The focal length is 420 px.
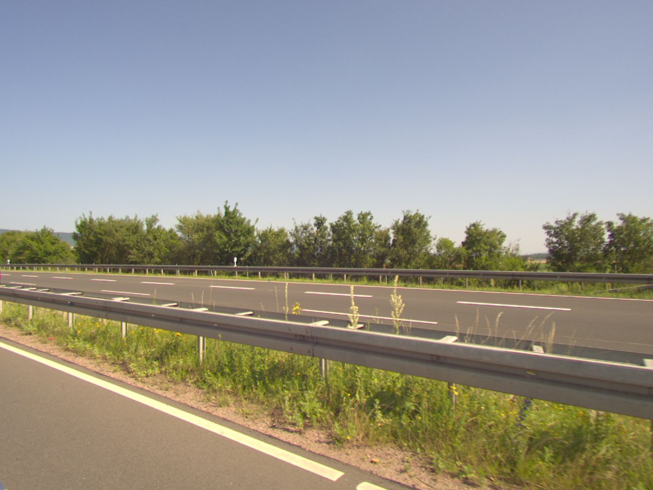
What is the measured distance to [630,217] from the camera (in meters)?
20.3

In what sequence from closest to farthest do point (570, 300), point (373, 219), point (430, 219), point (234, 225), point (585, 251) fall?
point (570, 300) → point (585, 251) → point (430, 219) → point (373, 219) → point (234, 225)

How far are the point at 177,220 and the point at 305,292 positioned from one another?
826 inches

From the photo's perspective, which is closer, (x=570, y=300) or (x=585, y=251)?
(x=570, y=300)

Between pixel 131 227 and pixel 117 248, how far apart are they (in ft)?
10.7

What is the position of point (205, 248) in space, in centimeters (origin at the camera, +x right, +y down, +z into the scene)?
(-989, 28, 3376)

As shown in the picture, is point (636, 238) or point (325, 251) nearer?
point (636, 238)

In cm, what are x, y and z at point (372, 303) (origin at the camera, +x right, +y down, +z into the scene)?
(147, 183, 1363)

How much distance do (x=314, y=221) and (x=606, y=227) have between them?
1601 centimetres

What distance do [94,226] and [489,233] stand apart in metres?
38.4

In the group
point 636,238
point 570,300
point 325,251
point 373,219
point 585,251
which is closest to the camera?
point 570,300

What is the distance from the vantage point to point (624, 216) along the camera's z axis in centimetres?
2130

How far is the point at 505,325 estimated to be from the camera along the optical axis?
31.2ft

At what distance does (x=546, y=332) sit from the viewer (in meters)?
8.80

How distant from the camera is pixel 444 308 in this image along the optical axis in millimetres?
12442

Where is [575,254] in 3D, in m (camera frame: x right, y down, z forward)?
(12.14, 0.44, 21.49)

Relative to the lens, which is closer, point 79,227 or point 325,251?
point 325,251

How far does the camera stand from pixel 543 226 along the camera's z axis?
75.0 ft

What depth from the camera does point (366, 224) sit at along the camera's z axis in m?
25.2

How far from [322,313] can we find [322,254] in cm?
1699

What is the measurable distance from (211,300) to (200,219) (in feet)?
63.6

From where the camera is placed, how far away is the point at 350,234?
2820 centimetres

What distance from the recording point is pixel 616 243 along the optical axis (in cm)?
2152
